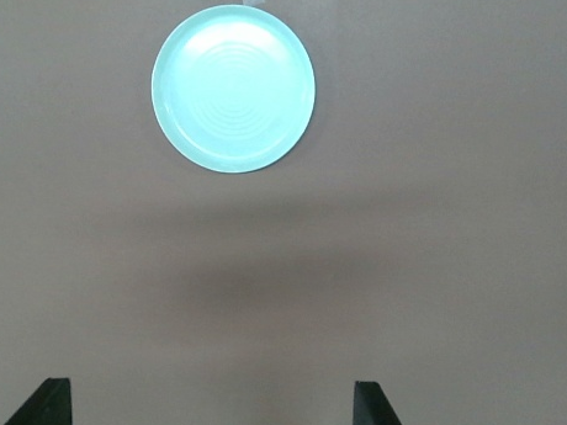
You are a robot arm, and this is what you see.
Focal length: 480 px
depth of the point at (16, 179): 56.3 cm
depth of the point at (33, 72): 53.2 cm
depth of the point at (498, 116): 55.6 cm
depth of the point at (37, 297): 60.1 cm
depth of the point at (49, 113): 54.4 cm
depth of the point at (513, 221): 58.8 cm
